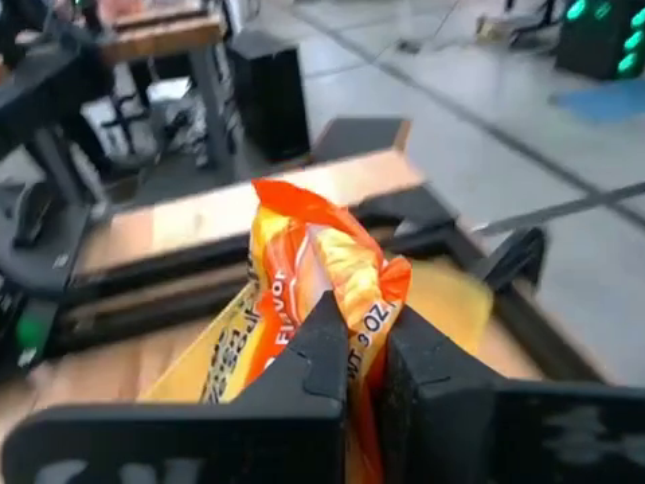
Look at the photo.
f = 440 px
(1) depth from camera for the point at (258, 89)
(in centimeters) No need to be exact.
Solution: 189 cm.
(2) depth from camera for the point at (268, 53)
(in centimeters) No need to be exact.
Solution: 185 cm.
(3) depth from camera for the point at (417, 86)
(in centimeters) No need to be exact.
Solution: 289 cm.
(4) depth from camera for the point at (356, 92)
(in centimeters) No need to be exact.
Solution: 290 cm.
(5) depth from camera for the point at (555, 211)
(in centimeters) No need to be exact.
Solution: 168 cm.
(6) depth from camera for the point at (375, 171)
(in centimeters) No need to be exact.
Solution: 48 cm.
